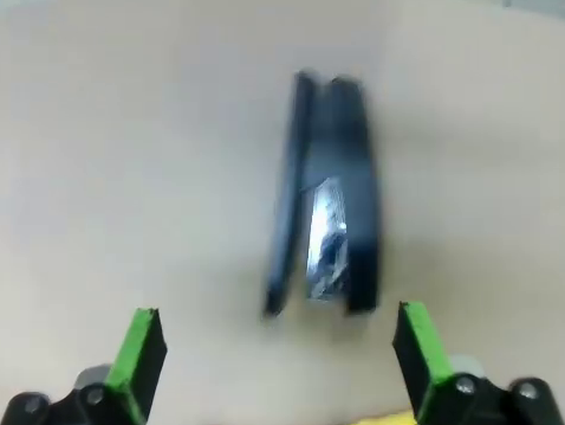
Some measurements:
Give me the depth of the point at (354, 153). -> About 20.1 cm.
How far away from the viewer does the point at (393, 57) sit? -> About 22.0 cm.
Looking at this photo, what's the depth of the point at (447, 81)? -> About 21.5 cm.
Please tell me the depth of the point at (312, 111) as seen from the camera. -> About 20.3 cm.
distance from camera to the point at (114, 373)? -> About 10.4 cm.
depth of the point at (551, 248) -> About 20.8 cm.
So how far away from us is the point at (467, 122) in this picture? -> About 21.4 cm.
